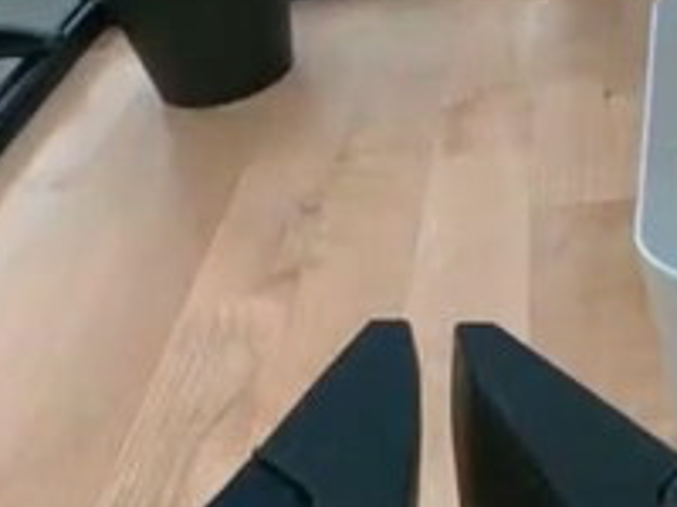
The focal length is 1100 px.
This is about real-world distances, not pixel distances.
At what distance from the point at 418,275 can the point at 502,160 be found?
0.084 meters

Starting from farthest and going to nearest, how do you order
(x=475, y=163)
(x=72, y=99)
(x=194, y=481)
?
(x=72, y=99) > (x=475, y=163) > (x=194, y=481)

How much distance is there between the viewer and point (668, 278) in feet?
0.849

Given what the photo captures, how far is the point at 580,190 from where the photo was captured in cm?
44.9

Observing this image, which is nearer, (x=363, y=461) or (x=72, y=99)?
(x=363, y=461)

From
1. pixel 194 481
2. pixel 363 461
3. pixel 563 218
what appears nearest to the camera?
pixel 363 461

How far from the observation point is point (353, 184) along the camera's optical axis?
0.494 m

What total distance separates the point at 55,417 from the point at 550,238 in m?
0.198

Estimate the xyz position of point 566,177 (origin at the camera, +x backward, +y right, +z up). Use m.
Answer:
(-0.458, 0.095, 0.032)

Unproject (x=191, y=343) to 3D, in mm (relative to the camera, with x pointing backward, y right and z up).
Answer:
(-425, -57, -34)

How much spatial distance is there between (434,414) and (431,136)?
18.6 cm

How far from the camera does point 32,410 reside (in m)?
0.414

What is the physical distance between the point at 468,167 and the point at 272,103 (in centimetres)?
14.3

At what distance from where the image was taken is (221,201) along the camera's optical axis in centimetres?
51.1

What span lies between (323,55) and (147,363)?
0.260 m

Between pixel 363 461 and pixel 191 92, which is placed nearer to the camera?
pixel 363 461

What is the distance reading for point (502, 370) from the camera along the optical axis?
3.72 inches

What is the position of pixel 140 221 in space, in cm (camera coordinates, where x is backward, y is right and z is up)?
(-51.3, -9.3, 1.5)

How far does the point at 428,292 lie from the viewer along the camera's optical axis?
1.367 feet

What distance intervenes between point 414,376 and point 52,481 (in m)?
0.309

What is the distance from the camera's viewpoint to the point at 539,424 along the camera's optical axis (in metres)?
0.083

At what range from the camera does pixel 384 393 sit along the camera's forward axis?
0.089 meters

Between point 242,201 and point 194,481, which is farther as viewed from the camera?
point 242,201
